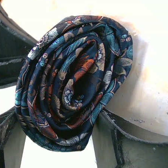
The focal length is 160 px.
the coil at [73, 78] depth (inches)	4.3
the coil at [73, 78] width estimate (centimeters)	6.3
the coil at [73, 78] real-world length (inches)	3.9
